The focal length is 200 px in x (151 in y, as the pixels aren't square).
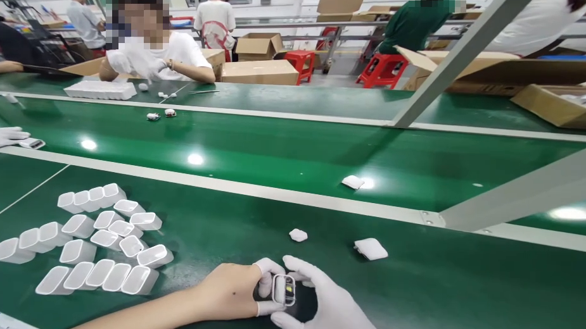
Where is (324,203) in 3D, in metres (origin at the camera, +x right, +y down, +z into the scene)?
(0.061, 0.109, 0.457)

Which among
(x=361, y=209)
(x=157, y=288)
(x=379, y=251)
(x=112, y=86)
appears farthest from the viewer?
(x=112, y=86)

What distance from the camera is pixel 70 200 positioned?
278mm

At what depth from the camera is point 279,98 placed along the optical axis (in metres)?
0.864

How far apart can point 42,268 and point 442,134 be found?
107.1 centimetres

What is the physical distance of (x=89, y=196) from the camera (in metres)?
0.294

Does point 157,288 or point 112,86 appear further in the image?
point 112,86

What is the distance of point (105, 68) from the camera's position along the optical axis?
76.3 centimetres

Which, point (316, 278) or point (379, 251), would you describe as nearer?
point (316, 278)

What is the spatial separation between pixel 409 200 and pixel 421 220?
5.7 cm

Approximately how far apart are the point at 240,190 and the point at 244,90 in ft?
2.322

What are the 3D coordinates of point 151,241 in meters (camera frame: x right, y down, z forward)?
(-0.246, 0.183, 0.292)

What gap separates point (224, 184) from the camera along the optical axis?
0.445 metres

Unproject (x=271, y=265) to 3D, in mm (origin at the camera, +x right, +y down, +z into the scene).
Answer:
(-28, 183, 267)

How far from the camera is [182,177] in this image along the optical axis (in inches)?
17.25

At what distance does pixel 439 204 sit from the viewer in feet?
1.695

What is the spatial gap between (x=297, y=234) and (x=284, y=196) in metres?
0.113

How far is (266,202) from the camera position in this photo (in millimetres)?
426

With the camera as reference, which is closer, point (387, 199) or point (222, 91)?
point (387, 199)

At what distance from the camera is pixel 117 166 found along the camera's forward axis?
1.358 ft

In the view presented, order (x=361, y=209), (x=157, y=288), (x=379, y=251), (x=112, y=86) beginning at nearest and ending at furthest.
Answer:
(x=157, y=288), (x=379, y=251), (x=361, y=209), (x=112, y=86)

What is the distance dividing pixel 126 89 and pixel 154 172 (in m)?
0.664

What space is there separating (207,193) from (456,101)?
1.035 metres
